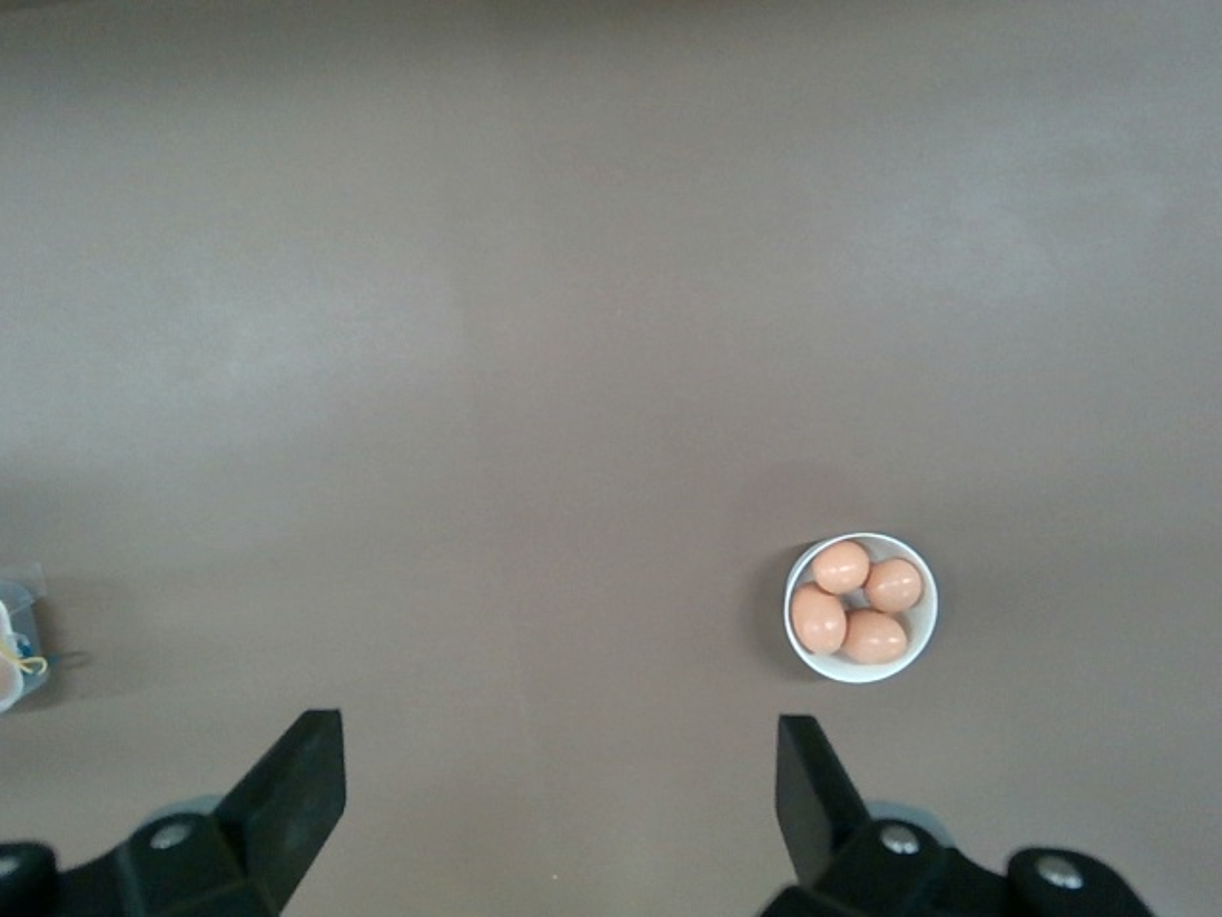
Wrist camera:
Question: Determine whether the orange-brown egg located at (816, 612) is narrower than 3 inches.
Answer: Yes

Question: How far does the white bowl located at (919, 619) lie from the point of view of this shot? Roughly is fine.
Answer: About 57 centimeters

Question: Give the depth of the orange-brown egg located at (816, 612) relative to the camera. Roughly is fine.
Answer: About 56 centimeters

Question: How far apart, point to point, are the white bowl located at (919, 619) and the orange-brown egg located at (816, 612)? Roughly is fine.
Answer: About 8 centimeters

